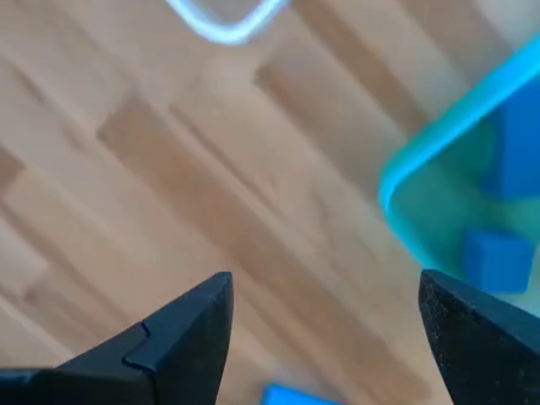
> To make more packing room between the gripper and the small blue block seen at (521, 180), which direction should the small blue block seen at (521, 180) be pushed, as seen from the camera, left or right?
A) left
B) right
B)
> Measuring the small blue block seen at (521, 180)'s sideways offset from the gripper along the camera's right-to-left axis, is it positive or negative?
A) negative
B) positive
A)
